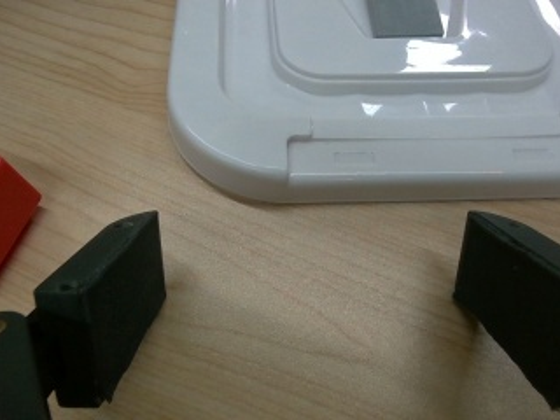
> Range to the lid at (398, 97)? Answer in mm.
It's roughly 127 millimeters from the lens.
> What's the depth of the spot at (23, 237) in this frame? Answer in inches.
About 4.3 inches from the camera.
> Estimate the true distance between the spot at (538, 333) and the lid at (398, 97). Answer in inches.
Estimated: 3.4 inches.
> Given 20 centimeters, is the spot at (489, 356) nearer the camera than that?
Yes.
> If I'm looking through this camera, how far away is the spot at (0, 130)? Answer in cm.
About 12.8 centimeters.
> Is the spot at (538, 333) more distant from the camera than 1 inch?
Yes.
